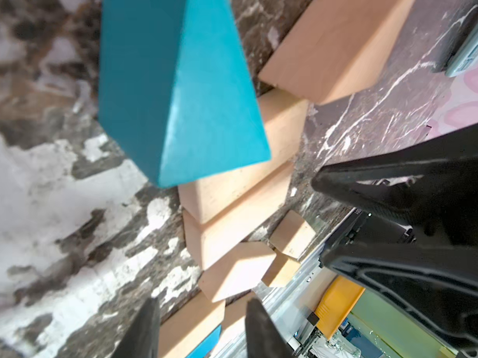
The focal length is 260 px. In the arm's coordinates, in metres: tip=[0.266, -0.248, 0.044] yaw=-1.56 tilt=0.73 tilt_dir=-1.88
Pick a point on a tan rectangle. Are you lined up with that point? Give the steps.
Tan rectangle: pixel (207, 194)
Where the gripper would land if it went straight down: (155, 252)
Offset right in the picture ≈ 0.015 m
Offset up in the picture ≈ 0.035 m
Picture right, in the arm's axes = (cos(yaw), sin(yaw)) = (cos(-1.56), sin(-1.56)) = (0.011, -1.000)
Picture up, in the arm's axes = (-sin(yaw), cos(yaw)) = (1.000, 0.011)
Move = offset right · picture right + offset up · picture up = 0.015 · (0.011, -1.000) + 0.035 · (1.000, 0.011) = (0.035, -0.015) m
Target = tip + move = (0.266, -0.248) + (0.035, -0.015) = (0.301, -0.263) m
Distance to move = √(0.035² + (-0.015)²) = 0.038 m
Lined up (within 0.02 m)? 0.038 ≥ 0.02, so no
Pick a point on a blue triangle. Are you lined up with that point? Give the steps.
Blue triangle: pixel (178, 107)
Where the gripper would land if it went straight down: (155, 252)
Offset right in the picture ≈ -0.004 m
Offset up in the picture ≈ 0.078 m
Picture right, in the arm's axes = (cos(yaw), sin(yaw)) = (cos(-1.56), sin(-1.56)) = (0.011, -1.000)
Picture up, in the arm's axes = (-sin(yaw), cos(yaw)) = (1.000, 0.011)
Move = offset right · picture right + offset up · picture up = -0.004 · (0.011, -1.000) + 0.078 · (1.000, 0.011) = (0.078, 0.005) m
Target = tip + move = (0.266, -0.248) + (0.078, 0.005) = (0.344, -0.243) m
Distance to move = √(0.078² + 0.005²) = 0.078 m
Lined up (within 0.02 m)? 0.078 ≥ 0.02, so no
